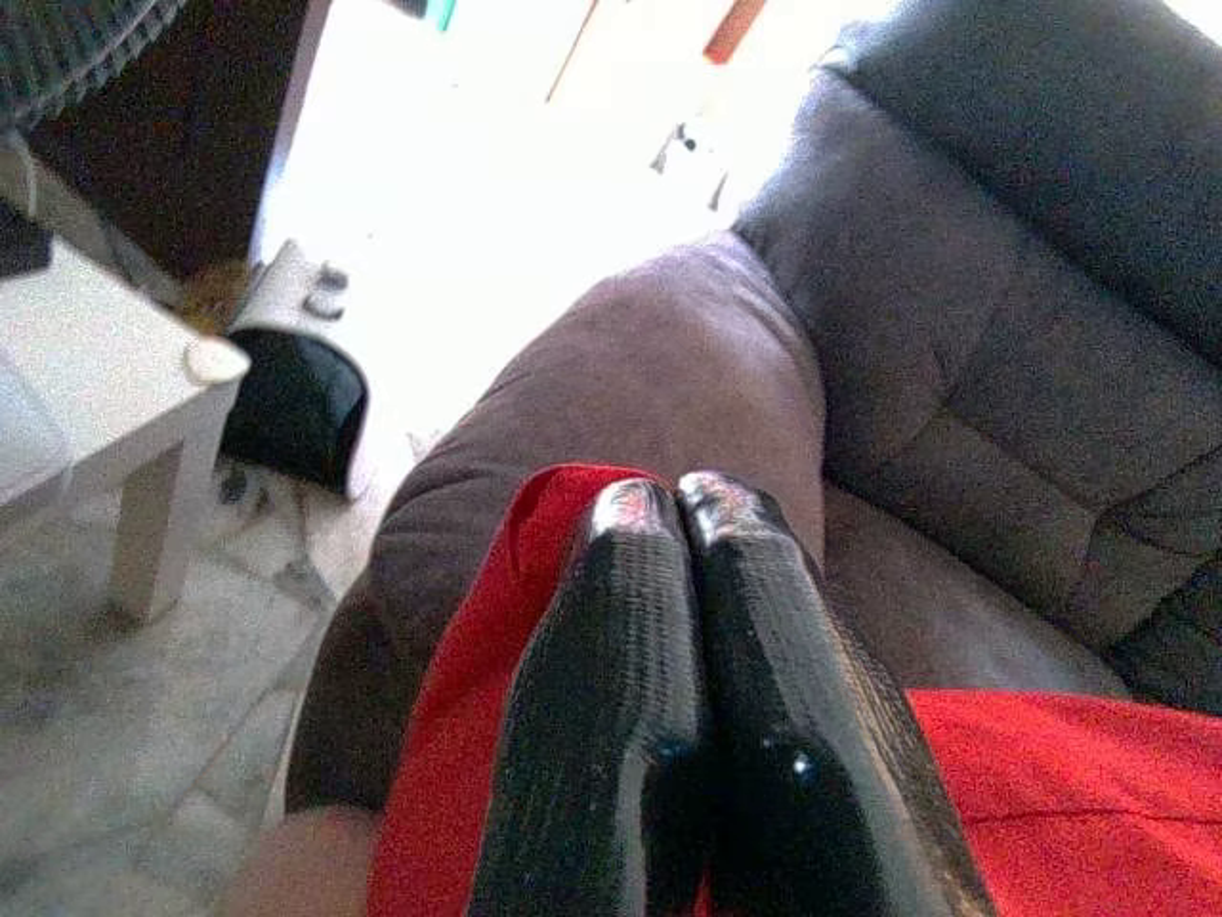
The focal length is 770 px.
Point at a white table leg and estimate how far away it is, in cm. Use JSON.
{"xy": [167, 495], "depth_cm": 64.9}
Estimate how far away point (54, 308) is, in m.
0.562
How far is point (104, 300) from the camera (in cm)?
59.0
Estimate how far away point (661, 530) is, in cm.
7.4
